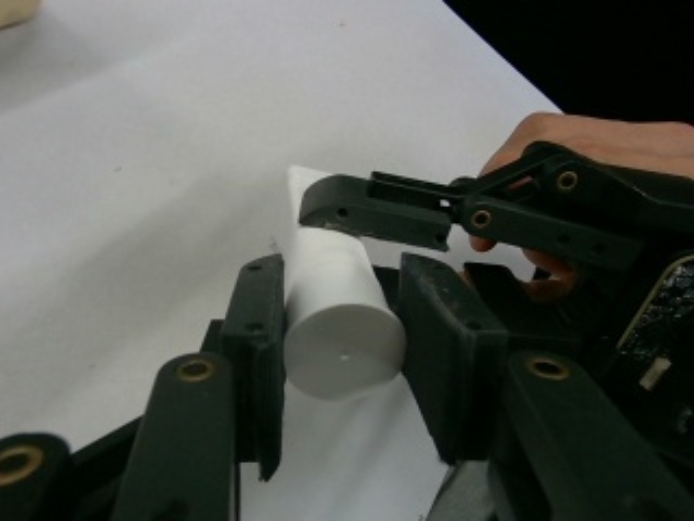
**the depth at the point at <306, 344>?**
8.8cm

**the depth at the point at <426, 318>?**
8.5cm

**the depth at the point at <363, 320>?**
8.9cm

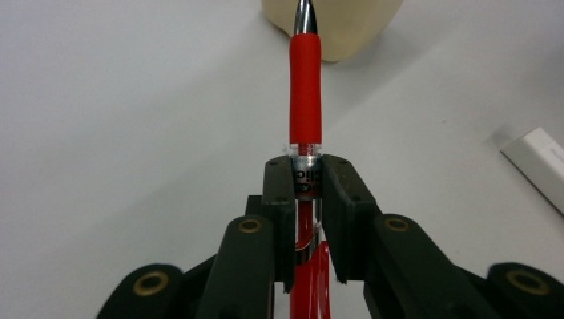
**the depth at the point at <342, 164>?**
8.8cm

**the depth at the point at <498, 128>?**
21.0cm

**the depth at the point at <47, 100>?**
17.2cm

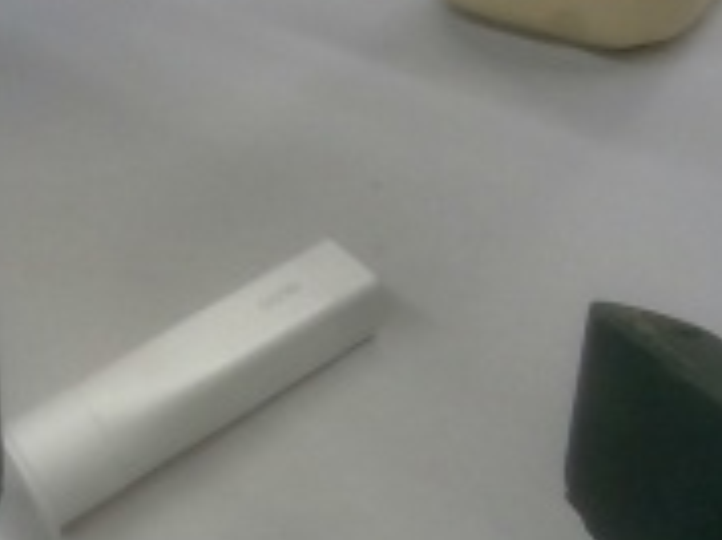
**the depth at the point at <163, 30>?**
31.2cm

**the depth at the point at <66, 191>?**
25.3cm

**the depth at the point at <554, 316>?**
21.8cm

